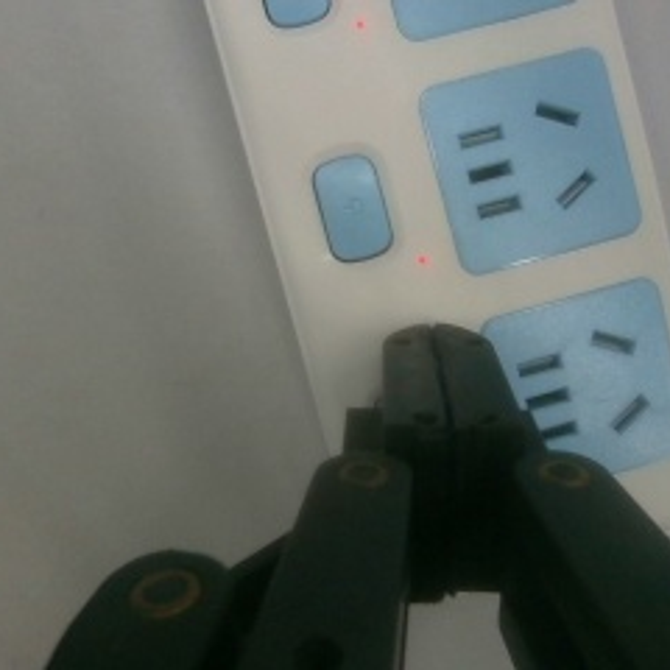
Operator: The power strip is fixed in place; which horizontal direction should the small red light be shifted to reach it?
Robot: left
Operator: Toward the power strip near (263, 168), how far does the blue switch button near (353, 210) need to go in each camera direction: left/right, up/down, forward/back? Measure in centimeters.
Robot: left: 1.6 cm, then up: 0.7 cm, then back: 0.1 cm
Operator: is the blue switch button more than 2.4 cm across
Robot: no
